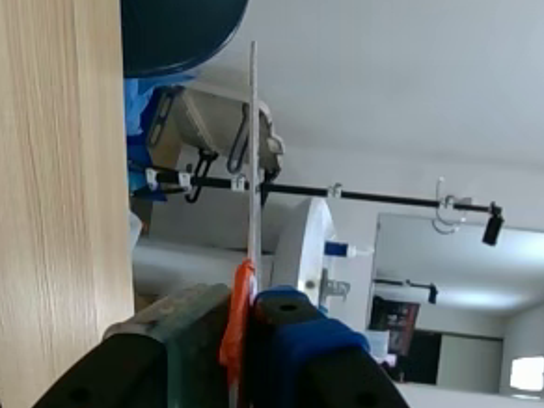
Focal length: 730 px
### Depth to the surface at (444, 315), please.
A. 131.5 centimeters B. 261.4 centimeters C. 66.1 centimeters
B

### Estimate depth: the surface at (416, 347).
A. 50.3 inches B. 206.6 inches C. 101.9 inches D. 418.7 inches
C

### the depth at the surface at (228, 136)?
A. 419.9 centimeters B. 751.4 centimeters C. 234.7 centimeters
C

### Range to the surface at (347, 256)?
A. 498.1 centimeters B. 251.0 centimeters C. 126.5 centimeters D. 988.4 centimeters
B

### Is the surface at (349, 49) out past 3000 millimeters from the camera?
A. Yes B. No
B

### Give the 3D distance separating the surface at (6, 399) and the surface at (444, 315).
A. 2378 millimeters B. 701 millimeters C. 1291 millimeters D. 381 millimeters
A

